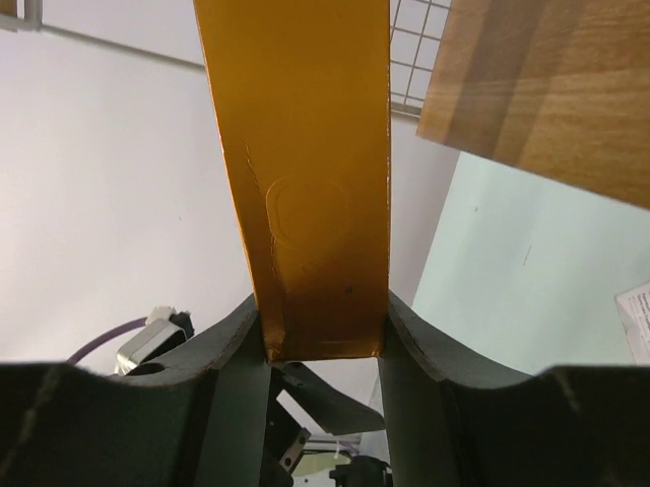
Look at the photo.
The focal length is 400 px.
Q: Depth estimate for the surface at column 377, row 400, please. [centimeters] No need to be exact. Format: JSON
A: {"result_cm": 88}
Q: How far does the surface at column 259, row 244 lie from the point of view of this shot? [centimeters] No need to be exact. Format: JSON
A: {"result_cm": 10}
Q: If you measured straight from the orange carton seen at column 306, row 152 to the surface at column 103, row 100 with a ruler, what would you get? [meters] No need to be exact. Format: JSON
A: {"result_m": 0.65}
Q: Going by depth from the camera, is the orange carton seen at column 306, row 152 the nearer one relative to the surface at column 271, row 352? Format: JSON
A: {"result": true}
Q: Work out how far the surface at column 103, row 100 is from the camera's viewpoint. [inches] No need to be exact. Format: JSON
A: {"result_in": 24}
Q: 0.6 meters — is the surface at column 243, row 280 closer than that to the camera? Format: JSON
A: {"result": false}
